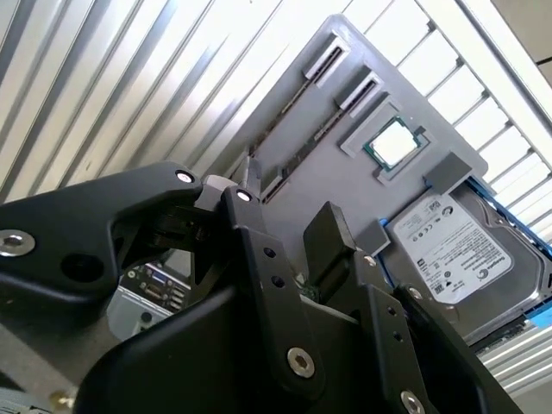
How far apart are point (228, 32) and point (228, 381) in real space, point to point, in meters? 0.260 m.
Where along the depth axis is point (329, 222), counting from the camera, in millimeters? 146 mm.
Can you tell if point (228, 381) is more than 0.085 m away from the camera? No.
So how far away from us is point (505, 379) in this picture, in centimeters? 49.8 cm.
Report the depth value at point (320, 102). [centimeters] 28.2 cm.
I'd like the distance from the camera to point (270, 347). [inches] 2.4 in.
